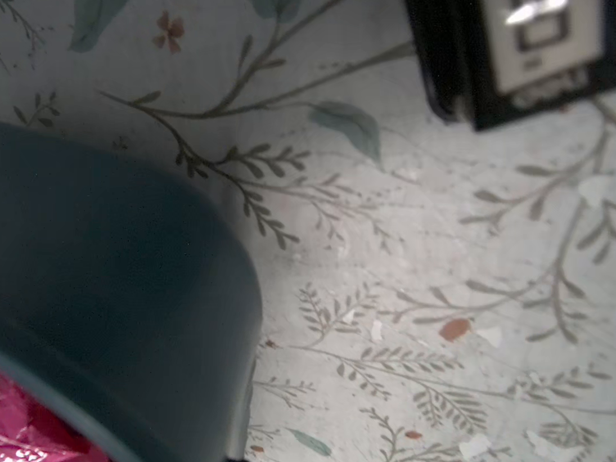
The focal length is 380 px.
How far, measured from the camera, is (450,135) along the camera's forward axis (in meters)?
0.121

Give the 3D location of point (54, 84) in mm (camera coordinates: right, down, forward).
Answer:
(-95, -52, 130)

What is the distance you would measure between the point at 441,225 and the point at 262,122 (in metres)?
0.065

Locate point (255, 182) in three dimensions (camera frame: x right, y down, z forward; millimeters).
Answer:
(-20, -16, 135)

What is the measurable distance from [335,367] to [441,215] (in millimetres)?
76

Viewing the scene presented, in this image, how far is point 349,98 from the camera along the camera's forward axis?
0.119 meters

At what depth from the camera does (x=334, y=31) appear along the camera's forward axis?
113 millimetres

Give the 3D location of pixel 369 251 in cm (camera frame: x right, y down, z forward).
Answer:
(2.0, 0.7, 14.2)

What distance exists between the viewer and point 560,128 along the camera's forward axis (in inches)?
4.63

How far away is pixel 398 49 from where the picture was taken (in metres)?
0.112

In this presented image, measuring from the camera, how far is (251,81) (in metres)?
0.121

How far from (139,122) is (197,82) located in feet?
0.090

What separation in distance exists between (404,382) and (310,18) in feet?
0.432

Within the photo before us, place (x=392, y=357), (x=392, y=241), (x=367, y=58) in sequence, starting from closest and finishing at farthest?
(x=367, y=58), (x=392, y=241), (x=392, y=357)

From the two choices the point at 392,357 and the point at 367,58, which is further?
the point at 392,357

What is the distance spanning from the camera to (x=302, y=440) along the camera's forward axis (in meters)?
0.198

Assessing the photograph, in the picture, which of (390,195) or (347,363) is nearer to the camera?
(390,195)

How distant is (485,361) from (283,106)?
0.373 feet

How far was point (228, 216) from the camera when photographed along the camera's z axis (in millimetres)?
144

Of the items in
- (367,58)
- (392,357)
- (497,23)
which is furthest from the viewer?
(392,357)

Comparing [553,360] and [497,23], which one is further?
[553,360]

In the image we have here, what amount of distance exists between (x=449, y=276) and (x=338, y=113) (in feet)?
0.209

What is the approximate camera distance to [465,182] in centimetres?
12.7
